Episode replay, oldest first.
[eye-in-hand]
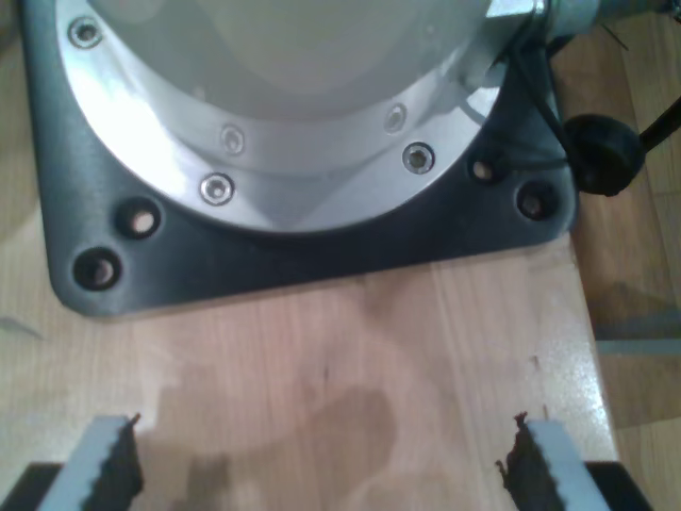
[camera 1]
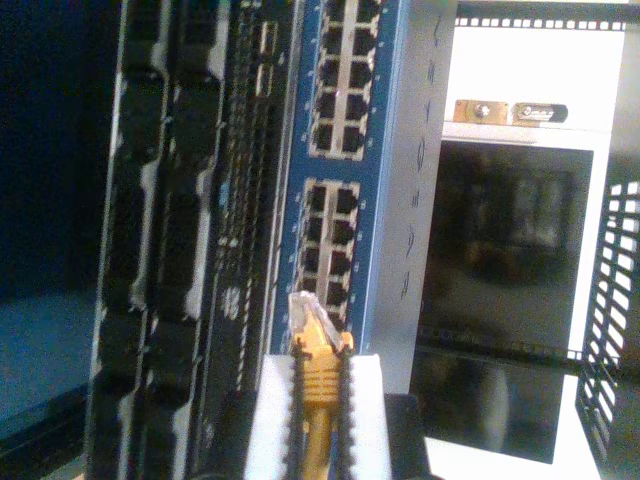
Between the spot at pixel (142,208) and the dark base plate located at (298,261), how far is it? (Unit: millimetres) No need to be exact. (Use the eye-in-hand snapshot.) 45 millimetres
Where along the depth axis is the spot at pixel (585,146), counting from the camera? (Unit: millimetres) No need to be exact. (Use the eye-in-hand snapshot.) 190 millimetres
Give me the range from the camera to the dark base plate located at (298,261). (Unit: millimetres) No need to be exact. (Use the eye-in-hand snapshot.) 169 millimetres
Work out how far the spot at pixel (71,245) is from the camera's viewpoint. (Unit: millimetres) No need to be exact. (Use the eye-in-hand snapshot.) 173 millimetres
